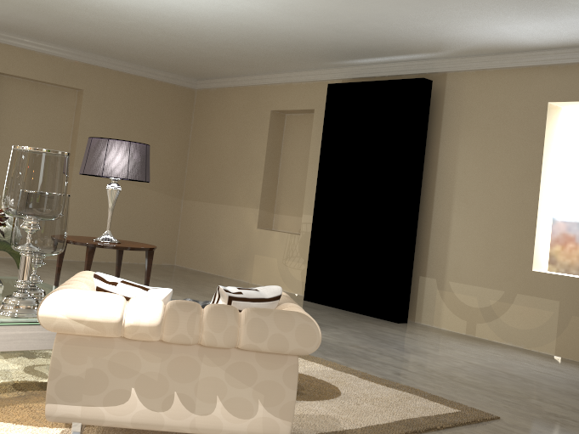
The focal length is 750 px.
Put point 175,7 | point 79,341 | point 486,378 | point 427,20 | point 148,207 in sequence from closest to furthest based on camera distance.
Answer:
point 79,341
point 486,378
point 427,20
point 175,7
point 148,207

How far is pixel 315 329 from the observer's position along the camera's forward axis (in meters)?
2.32

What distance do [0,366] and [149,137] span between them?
591cm

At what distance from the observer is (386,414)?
340 cm

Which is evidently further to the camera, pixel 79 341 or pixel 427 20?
pixel 427 20

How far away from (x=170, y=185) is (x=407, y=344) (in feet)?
15.4

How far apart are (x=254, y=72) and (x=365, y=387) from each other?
5.27 meters

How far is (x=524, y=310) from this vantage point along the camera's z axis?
600 cm

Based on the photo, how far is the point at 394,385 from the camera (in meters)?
4.05

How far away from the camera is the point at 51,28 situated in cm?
728

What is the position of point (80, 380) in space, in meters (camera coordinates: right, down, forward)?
(-0.62, 0.48, 2.27)

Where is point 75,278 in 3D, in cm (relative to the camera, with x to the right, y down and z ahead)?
(-73, 21, 256)

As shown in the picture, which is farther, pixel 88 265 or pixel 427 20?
pixel 427 20

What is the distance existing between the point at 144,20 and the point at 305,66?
6.35 feet

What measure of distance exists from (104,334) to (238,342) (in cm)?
40

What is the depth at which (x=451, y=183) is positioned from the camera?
658 cm

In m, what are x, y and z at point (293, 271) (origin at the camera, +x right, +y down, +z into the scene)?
(0.04, 0.56, 7.93)

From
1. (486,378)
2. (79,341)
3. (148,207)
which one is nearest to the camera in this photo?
(79,341)

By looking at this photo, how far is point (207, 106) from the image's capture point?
927cm

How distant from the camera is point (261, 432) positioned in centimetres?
236

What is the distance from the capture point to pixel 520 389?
440 centimetres

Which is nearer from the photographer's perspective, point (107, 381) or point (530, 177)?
point (107, 381)

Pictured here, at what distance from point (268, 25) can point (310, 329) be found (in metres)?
4.33
